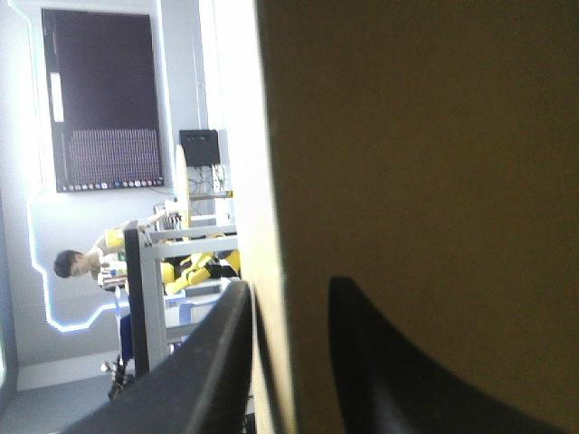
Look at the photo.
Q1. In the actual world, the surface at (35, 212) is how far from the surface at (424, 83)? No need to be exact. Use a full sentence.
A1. From the surface at (35, 212) to the surface at (424, 83) it is 5.62 m.

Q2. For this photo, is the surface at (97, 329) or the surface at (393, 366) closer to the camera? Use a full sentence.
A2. The surface at (97, 329) and the surface at (393, 366) differ in depth, and the closer of them is the surface at (393, 366).

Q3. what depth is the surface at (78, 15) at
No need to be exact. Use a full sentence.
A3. The surface at (78, 15) is at a depth of 5.02 m.

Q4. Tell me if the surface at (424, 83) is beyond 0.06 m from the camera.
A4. Yes

